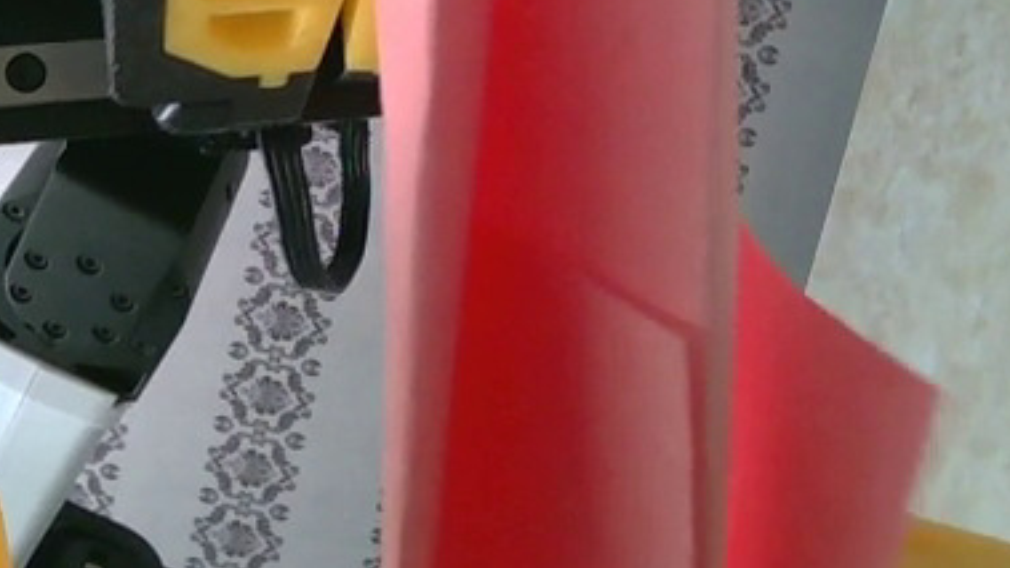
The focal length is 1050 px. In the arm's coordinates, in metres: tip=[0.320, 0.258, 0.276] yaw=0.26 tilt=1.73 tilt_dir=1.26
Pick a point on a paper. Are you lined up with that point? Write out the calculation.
Paper: at (579, 156)
Spot straight below the gripper: right of the image
Offset right in the image ≈ 0.032 m, after correcting for the viewing angle (in raw pixels, the point is left of the landing spot)
Offset up in the image ≈ -0.031 m
Image right, in the arm's axes = (cos(yaw), sin(yaw)) = (cos(0.26), sin(0.26)) = (0.966, 0.257)
Image up, in the arm's axes = (-sin(yaw), cos(yaw)) = (-0.257, 0.966)
Move = offset right · image right + offset up · image up = 0.032 · (0.966, 0.257) + (-0.031) · (-0.257, 0.966) = (0.039, -0.022) m
New position = tip + move = (0.320, 0.258) + (0.039, -0.022) = (0.359, 0.236) m
Length of the move = √(0.039² + (-0.022)²) = 0.045 m
Lined up (within 0.02 m)? 0.045 ≥ 0.02, so no
